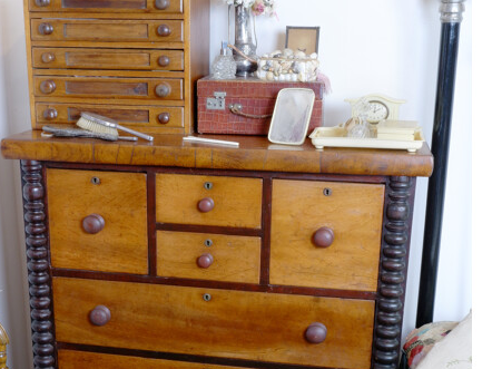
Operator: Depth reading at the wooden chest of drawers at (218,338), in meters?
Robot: 2.79
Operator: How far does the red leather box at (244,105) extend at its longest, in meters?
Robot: 0.35
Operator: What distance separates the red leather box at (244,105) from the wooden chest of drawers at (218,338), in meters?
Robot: 0.66
